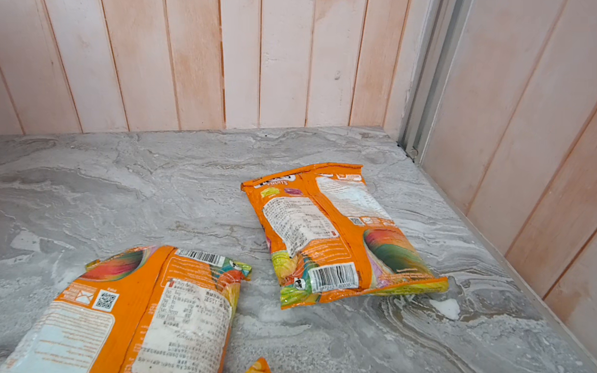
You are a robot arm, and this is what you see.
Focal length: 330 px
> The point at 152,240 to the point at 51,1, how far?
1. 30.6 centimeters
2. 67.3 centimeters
1
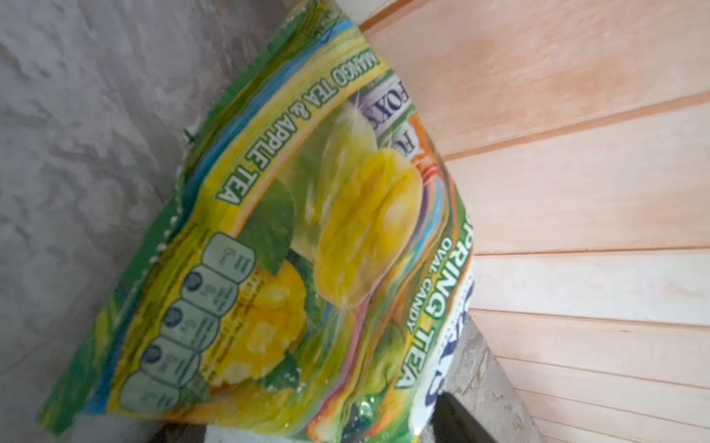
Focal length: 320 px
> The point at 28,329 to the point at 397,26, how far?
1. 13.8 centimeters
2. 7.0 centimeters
1
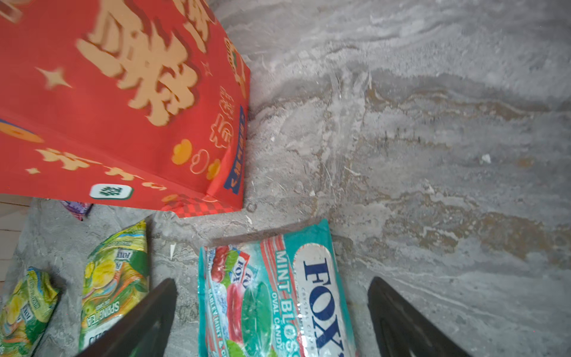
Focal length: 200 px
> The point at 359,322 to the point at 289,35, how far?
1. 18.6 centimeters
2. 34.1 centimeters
2
